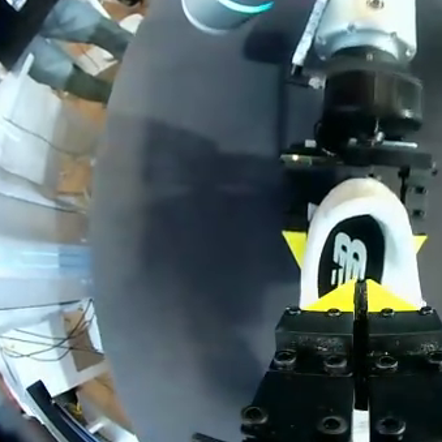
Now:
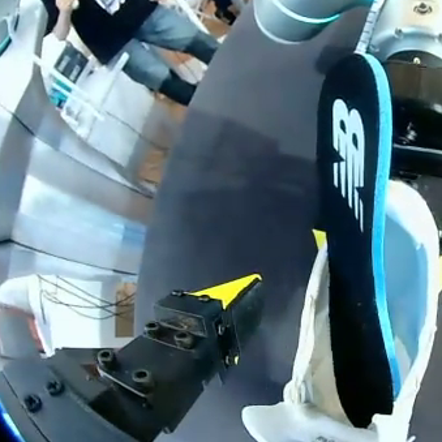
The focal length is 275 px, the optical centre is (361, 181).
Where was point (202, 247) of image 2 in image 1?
[159, 265]
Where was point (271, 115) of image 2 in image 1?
[204, 111]
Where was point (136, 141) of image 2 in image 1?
[47, 151]
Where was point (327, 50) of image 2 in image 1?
[255, 35]
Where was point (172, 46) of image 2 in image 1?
[76, 38]
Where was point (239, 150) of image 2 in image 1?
[175, 154]
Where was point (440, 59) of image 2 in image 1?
[388, 53]
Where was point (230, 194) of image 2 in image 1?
[175, 204]
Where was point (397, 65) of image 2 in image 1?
[371, 76]
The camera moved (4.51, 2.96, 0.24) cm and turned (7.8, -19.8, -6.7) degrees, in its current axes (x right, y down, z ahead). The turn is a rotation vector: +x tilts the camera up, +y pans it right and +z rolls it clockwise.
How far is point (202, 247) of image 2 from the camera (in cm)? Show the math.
Match in image 1: (159, 265)
Lens distortion: too large to triangulate
Depth ≈ 28.8 cm
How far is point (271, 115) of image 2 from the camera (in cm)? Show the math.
Match in image 1: (204, 111)
Lens distortion: too large to triangulate
Depth ≈ 33.3 cm
